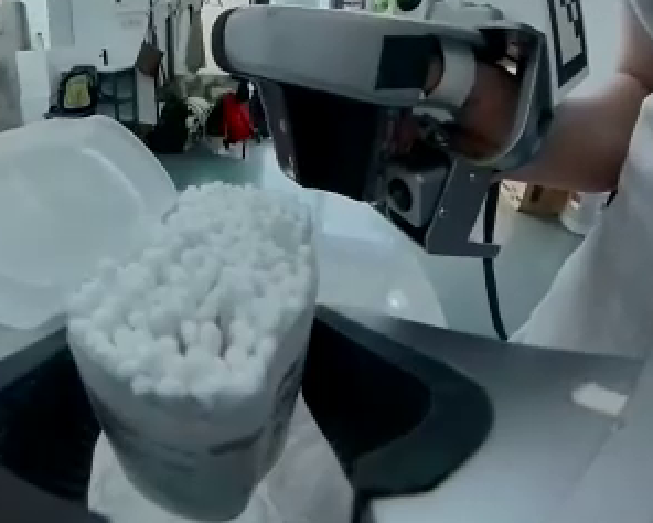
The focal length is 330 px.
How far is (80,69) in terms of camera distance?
6.679ft

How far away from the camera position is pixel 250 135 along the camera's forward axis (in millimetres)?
2738

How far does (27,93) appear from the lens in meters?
2.127

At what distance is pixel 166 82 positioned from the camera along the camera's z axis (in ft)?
8.629

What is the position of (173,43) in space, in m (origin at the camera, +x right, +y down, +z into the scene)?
(-1.322, -1.986, 2.376)

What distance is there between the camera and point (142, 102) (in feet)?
8.867

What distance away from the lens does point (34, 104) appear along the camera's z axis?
2.201 meters

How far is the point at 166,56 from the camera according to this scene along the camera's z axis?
2.482 m

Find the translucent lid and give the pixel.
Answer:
(34, 223)

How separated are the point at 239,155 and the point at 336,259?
2.751 m

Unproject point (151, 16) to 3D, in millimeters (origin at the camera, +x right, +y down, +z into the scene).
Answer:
(-1506, -2224, 2189)

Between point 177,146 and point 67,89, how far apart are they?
1183 millimetres

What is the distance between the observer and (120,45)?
2358 millimetres
